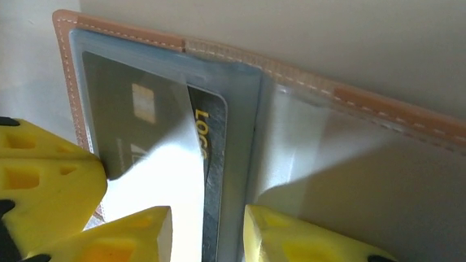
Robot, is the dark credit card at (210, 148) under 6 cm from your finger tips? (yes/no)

yes

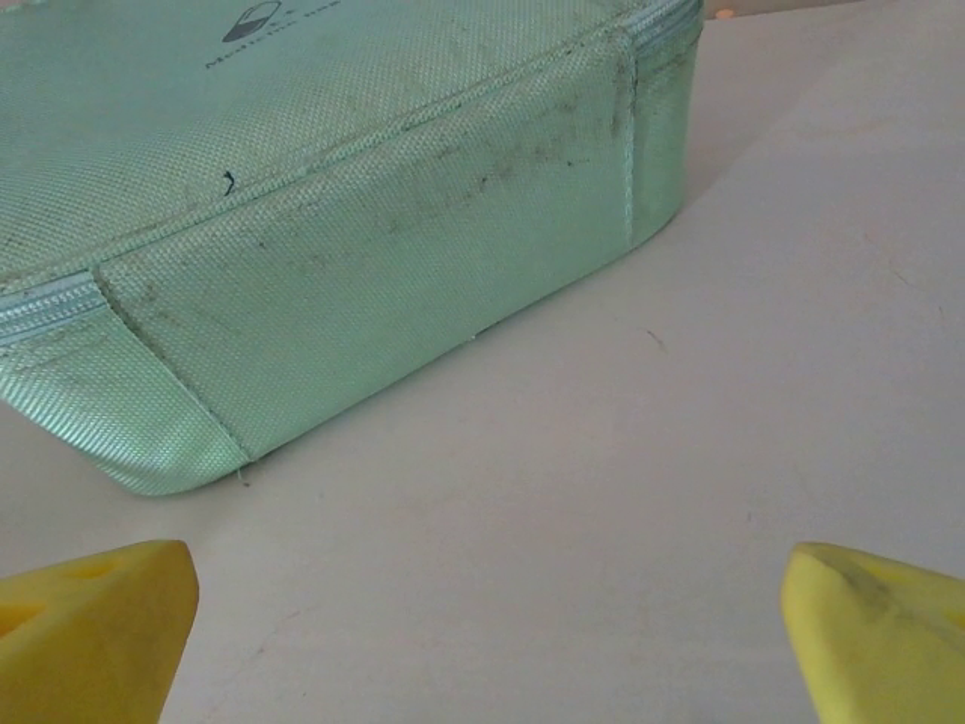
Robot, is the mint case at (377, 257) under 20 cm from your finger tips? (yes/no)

yes

